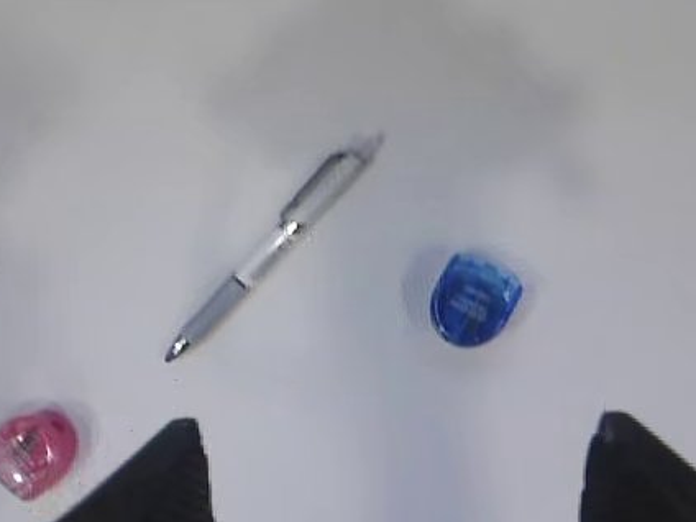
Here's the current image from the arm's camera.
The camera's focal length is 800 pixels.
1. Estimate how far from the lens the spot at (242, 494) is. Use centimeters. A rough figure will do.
approximately 39 centimetres
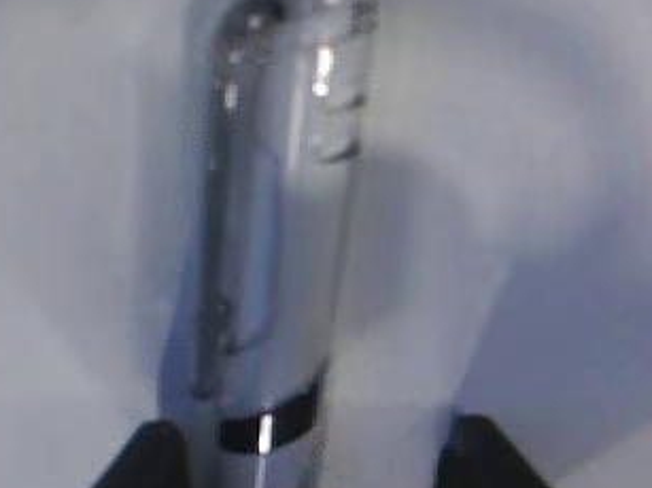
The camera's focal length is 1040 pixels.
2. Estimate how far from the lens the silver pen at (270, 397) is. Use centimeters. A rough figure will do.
approximately 11 centimetres
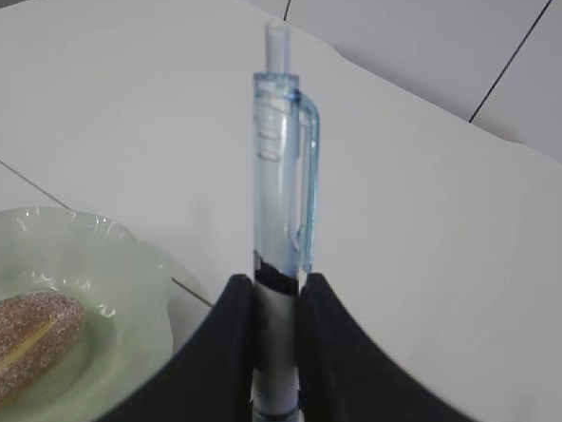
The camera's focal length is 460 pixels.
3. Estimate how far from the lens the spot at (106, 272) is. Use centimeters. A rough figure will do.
approximately 43 centimetres
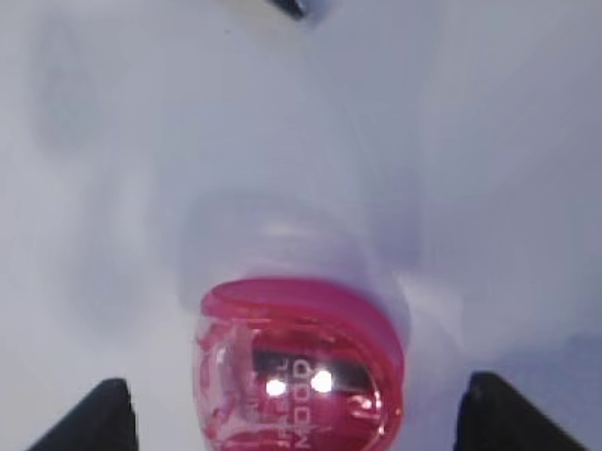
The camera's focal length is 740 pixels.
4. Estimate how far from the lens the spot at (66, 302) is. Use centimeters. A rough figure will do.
approximately 16 centimetres
